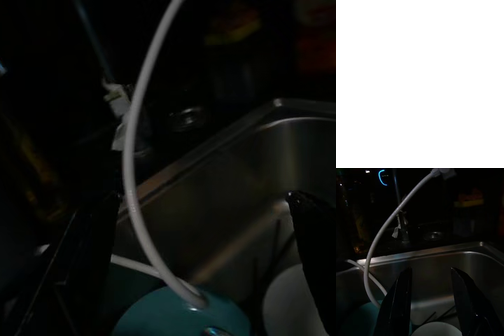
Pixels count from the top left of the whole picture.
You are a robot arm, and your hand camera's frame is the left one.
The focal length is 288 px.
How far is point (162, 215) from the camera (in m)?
0.410
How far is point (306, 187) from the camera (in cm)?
50.6
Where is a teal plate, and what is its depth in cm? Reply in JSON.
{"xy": [181, 318], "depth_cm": 41.2}
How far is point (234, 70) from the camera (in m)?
0.472
